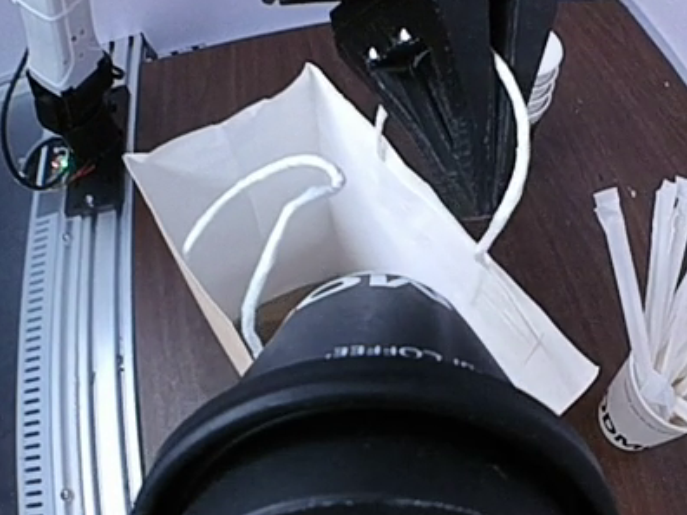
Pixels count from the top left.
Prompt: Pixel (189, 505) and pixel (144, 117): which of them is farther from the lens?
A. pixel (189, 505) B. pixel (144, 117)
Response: B. pixel (144, 117)

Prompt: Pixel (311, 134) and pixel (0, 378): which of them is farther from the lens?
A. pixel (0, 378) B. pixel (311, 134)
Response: A. pixel (0, 378)

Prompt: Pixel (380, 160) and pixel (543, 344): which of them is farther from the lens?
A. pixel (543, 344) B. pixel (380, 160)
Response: B. pixel (380, 160)

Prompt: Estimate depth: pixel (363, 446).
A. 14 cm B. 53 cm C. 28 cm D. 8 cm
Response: D. 8 cm

